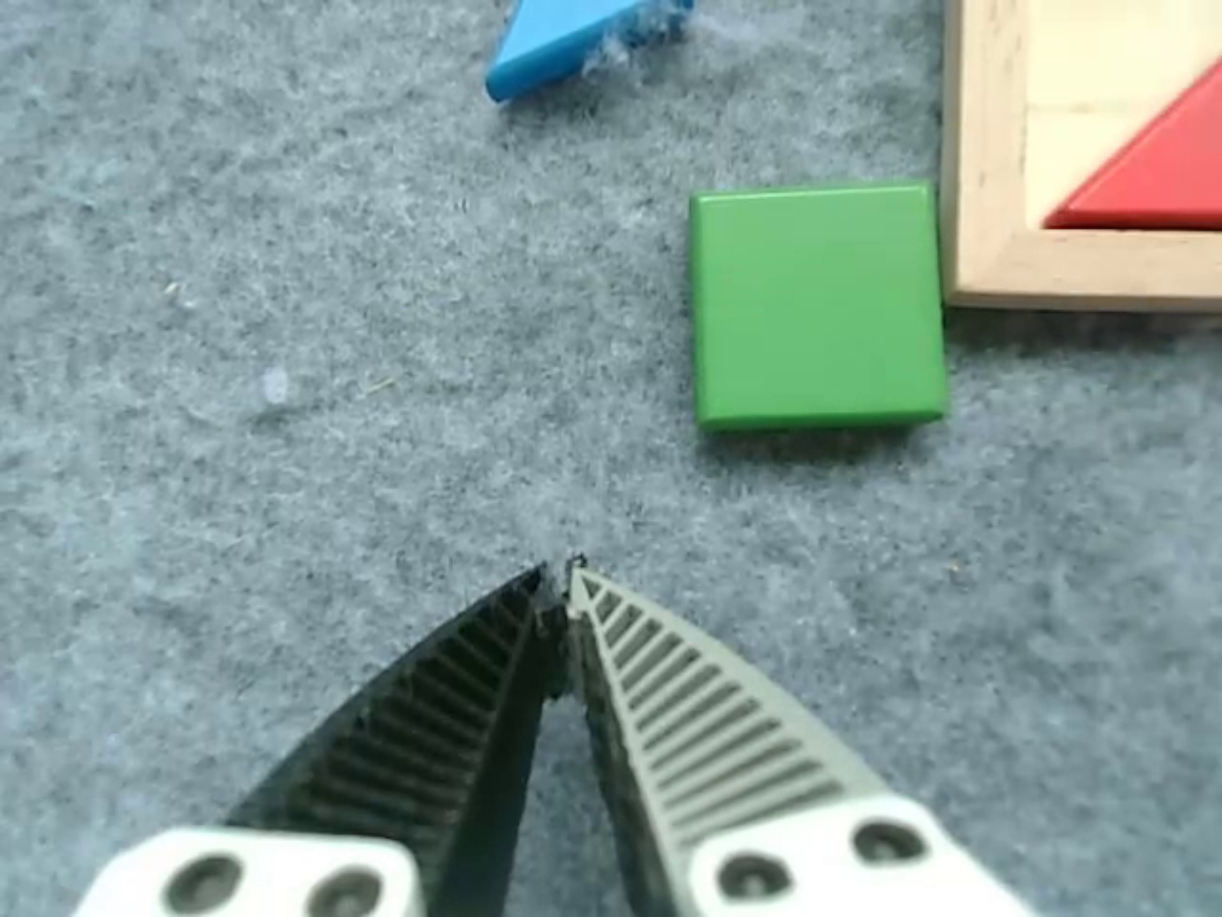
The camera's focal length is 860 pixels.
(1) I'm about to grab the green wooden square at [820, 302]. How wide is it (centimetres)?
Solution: Looks like 3.5 centimetres.
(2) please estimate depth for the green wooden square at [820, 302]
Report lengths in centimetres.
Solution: Estimated at 12.4 centimetres.
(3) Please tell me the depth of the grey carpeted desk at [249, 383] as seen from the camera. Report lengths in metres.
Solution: It's roughly 0.140 metres from the lens.
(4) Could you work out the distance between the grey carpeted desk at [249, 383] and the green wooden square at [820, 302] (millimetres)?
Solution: It's about 91 millimetres.
